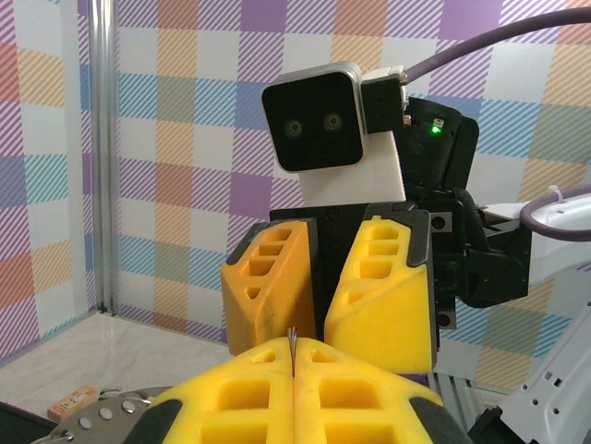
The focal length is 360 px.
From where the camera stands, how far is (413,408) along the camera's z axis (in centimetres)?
6.1

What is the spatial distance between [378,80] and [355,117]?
17 mm

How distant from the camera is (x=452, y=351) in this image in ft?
2.28

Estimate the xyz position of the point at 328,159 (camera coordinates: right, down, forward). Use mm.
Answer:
(18, -29, 168)

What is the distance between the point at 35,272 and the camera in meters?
0.69

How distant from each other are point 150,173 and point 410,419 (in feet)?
2.66

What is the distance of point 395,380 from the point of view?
0.07 m

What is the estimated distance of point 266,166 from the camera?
72.0cm

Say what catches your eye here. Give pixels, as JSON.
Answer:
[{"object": "keyring", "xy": [293, 344]}]

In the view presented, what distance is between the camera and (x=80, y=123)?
0.74m

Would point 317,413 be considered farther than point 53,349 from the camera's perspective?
No

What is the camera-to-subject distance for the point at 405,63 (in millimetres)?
616

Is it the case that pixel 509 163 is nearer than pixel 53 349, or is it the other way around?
pixel 509 163

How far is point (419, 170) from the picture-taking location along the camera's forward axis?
221mm

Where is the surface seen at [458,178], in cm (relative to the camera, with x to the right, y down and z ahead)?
(11.2, -2.9, 24.0)

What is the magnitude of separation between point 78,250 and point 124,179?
0.18 meters

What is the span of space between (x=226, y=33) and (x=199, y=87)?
113mm

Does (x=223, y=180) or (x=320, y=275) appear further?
(x=223, y=180)
